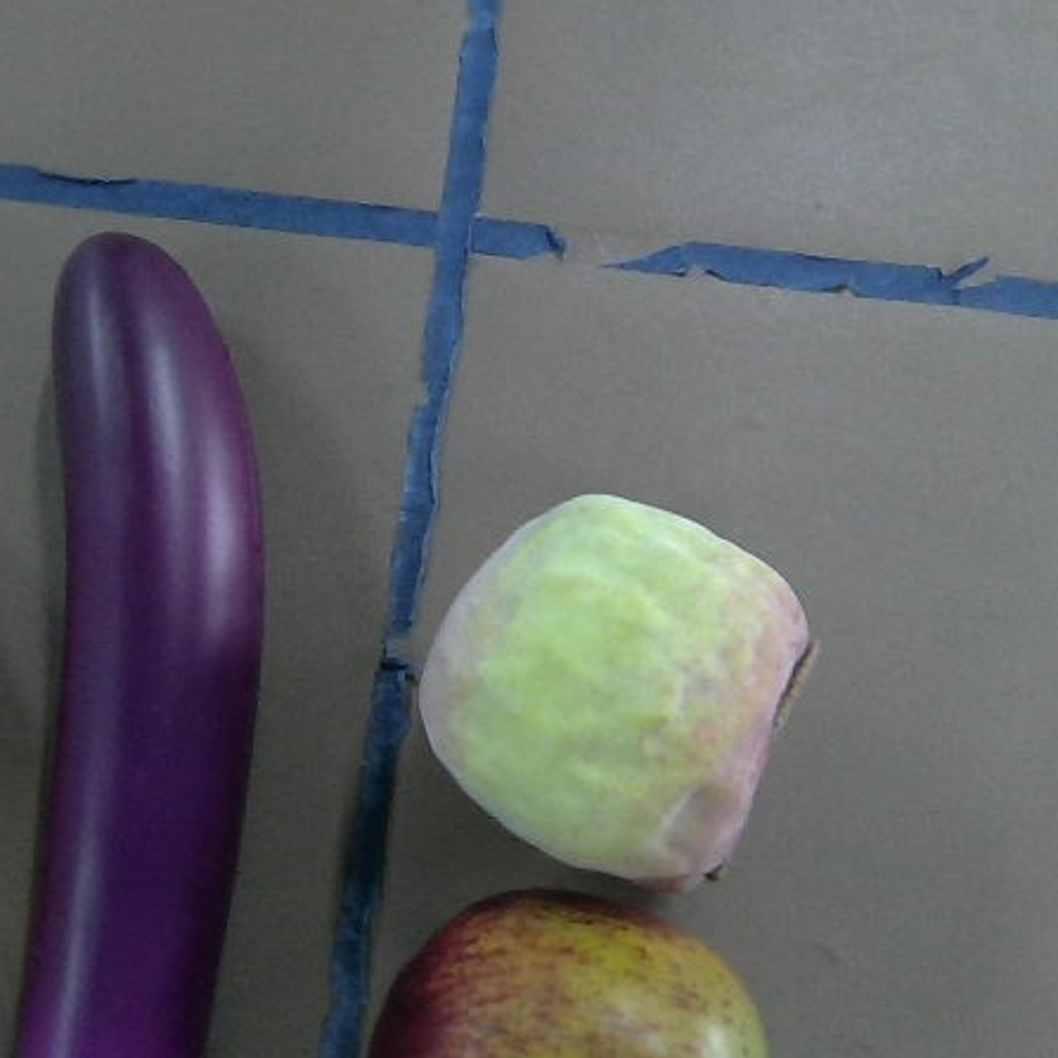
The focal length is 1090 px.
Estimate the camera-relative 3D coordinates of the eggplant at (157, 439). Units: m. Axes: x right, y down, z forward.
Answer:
-0.077, -0.027, 0.239
